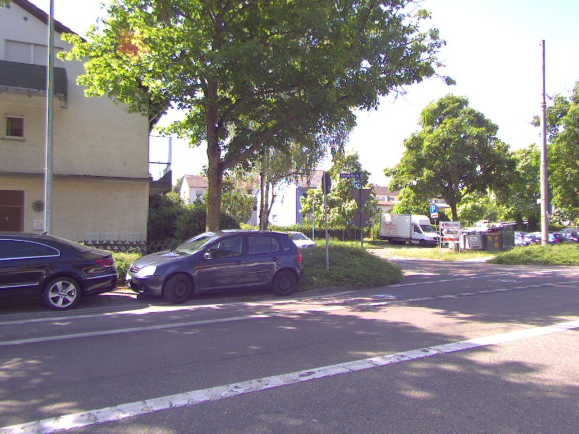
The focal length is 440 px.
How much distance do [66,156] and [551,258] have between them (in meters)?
21.5

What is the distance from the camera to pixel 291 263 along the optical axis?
10.7 metres

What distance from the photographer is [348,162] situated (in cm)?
4568

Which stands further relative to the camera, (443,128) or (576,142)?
(443,128)

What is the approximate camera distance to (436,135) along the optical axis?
84.9ft

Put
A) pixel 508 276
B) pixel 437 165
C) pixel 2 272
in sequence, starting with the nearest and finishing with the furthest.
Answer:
1. pixel 2 272
2. pixel 508 276
3. pixel 437 165

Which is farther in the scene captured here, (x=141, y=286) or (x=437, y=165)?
(x=437, y=165)

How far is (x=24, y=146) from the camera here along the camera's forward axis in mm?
16403

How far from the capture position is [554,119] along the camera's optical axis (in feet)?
78.2

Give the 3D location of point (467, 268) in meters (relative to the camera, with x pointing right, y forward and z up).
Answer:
(6.42, 16.26, -1.81)

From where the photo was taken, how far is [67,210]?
17.0 m

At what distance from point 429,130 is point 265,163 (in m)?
13.1

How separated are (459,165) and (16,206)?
25.4 m

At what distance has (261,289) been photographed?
10.8 metres

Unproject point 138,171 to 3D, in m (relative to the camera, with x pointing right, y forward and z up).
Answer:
(-6.23, 18.10, 1.82)

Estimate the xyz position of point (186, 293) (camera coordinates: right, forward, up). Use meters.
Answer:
(-2.33, 10.00, -1.67)

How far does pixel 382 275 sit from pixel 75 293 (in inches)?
325

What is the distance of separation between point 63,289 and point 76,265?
18.8 inches

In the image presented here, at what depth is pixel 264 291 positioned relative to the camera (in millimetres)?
10541

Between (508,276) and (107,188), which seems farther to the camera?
(107,188)

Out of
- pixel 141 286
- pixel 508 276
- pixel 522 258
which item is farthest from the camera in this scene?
pixel 522 258

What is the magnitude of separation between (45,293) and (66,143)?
10.7 m

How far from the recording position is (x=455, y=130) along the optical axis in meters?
26.4
